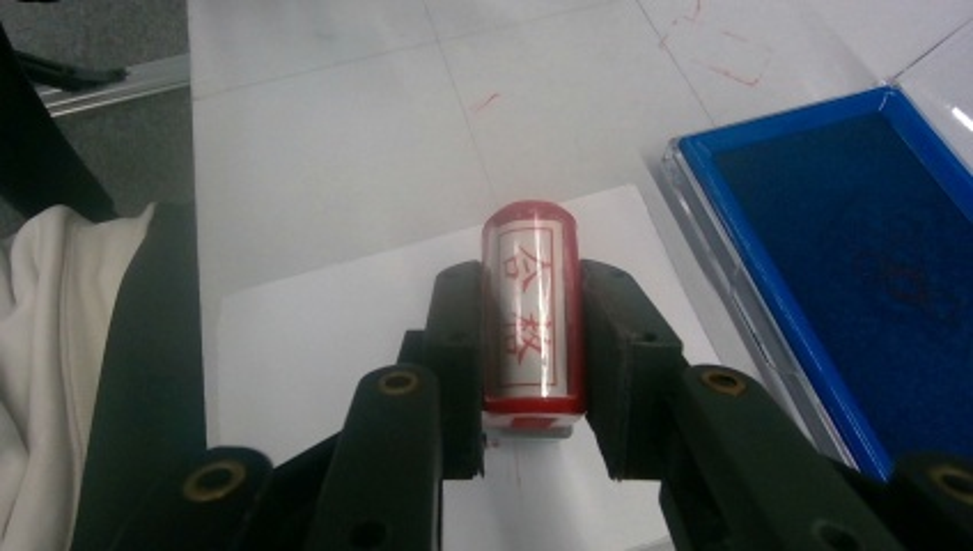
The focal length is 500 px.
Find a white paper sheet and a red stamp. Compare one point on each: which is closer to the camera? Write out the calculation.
White paper sheet: at (310, 334), depth ≈ 15.9 cm
Red stamp: at (528, 313), depth ≈ 9.3 cm
Compare the depths: 9.3 < 15.9
Closer to the camera: red stamp
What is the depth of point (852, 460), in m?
0.129
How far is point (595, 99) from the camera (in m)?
0.200
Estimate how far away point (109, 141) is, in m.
1.035
